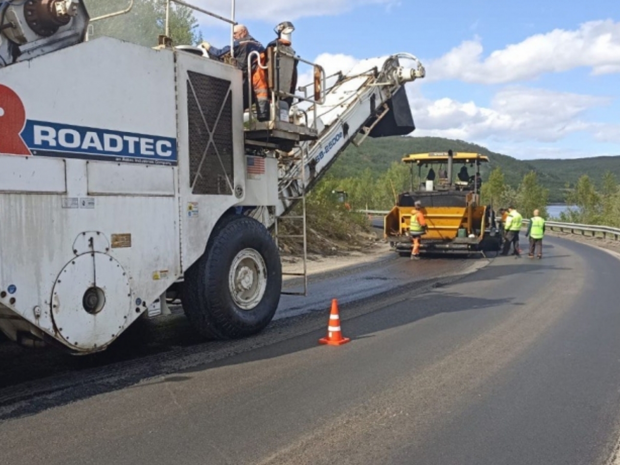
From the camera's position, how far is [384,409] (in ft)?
15.0

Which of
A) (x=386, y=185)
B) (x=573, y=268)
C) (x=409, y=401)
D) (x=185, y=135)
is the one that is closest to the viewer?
(x=409, y=401)

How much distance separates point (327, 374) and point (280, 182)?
11.2 feet

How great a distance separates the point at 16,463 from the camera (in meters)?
3.58

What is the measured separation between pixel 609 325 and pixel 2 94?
692 cm

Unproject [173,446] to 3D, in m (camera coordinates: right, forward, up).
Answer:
(-0.82, 3.85, -1.29)

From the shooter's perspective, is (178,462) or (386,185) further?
(386,185)

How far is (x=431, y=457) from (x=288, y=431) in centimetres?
94

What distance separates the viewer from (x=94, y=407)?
4.50m

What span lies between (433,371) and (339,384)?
93 cm

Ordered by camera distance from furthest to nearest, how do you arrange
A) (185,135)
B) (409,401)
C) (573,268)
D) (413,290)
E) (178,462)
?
(573,268), (413,290), (185,135), (409,401), (178,462)

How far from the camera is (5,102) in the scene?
4563 millimetres

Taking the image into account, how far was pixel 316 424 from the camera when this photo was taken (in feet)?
13.9

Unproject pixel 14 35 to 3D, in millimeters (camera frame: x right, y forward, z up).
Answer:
(-2336, 5059, 1558)

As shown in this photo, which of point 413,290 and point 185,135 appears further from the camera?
point 413,290

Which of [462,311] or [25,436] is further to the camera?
[462,311]

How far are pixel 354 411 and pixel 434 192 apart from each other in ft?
42.8

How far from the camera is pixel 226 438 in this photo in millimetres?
3985

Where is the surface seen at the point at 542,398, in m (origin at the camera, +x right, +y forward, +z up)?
(1.79, 4.83, -1.28)

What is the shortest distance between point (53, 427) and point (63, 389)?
811mm

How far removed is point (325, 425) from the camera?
423 cm

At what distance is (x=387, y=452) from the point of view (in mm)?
3802

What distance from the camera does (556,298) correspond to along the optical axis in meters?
9.62
